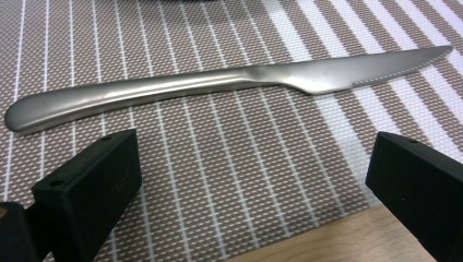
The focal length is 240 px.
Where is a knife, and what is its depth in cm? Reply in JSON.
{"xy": [218, 86], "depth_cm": 11.6}
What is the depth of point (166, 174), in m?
0.100
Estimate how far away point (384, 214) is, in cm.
9.7
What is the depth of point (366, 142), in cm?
11.2
